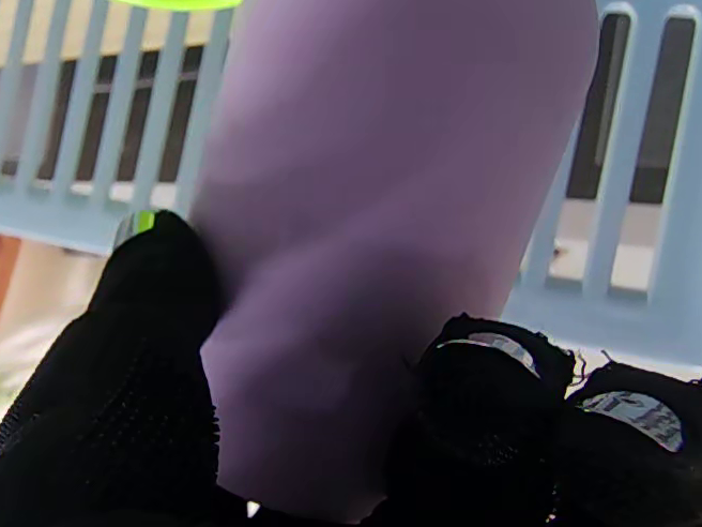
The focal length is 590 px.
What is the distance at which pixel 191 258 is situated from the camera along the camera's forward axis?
107mm

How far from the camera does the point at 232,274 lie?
0.109 metres

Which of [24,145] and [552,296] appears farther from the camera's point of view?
[24,145]

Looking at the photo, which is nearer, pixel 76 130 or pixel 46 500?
pixel 46 500

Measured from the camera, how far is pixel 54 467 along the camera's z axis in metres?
0.062

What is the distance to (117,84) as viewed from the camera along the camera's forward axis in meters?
0.251

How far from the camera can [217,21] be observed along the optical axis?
24.1 cm

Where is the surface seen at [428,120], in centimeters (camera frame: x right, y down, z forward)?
(1.3, -2.4, 10.5)

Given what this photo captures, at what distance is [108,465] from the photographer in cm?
6.5

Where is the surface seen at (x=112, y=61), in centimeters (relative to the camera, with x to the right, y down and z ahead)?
(-11.0, -9.3, 26.0)

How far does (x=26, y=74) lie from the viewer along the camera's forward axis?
0.847 feet

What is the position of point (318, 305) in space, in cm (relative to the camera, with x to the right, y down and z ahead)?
(-0.6, 0.8, 10.7)

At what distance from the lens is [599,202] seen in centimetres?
22.4

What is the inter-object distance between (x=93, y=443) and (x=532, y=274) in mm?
185

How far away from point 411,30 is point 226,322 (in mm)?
61

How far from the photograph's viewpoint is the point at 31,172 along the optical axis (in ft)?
0.827

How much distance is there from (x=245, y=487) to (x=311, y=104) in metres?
0.073

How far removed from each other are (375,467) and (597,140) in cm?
17.2

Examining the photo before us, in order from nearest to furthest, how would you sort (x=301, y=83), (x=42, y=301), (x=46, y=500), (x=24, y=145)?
(x=46, y=500), (x=301, y=83), (x=24, y=145), (x=42, y=301)

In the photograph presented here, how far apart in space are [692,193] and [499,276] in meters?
0.135

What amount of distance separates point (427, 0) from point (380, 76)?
0.014 meters

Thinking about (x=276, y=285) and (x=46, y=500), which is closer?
(x=46, y=500)

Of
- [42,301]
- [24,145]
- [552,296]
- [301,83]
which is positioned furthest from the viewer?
[42,301]
